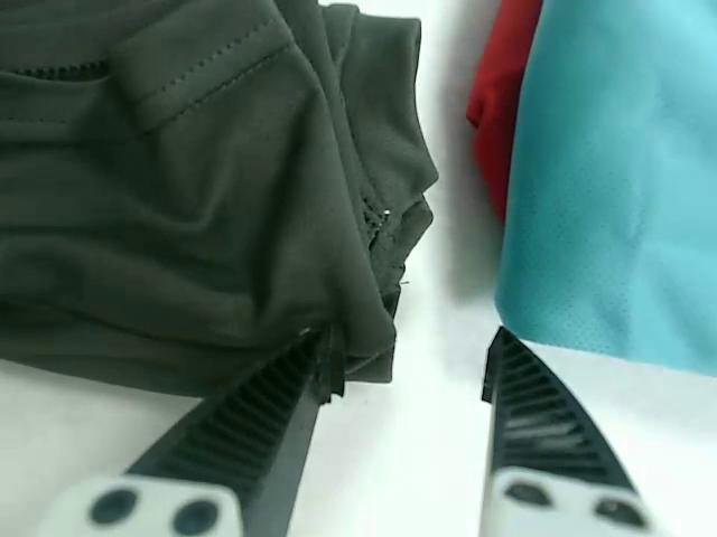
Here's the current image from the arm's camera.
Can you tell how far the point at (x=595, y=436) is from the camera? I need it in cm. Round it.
8 cm
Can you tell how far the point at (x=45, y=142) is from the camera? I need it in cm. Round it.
13 cm
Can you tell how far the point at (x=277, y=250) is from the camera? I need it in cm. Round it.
12 cm
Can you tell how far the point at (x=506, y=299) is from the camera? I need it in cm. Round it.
13 cm
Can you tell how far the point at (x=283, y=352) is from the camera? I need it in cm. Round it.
11 cm
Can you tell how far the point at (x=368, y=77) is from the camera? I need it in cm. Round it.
13 cm
